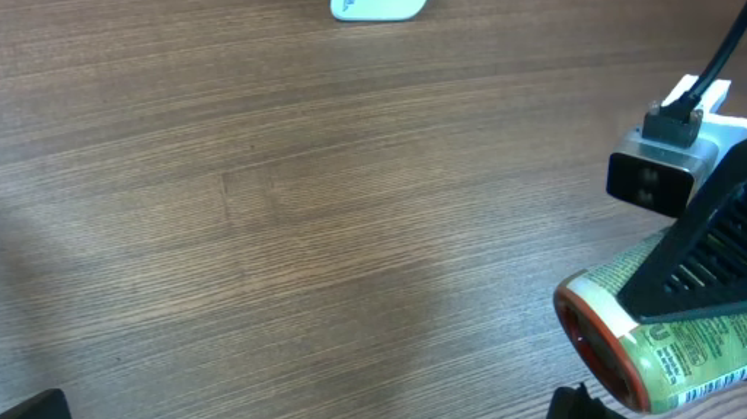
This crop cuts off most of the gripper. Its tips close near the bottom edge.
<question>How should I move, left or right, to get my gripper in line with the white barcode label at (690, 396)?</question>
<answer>right</answer>
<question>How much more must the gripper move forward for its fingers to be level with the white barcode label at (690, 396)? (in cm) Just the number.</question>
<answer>6.8</answer>
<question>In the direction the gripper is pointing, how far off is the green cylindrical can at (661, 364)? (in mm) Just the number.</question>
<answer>70</answer>
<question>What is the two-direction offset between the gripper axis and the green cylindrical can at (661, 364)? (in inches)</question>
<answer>right by 5.3, then down by 1.8</answer>
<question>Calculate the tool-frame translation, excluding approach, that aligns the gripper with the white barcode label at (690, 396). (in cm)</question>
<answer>right by 14.9, then down by 6.0</answer>
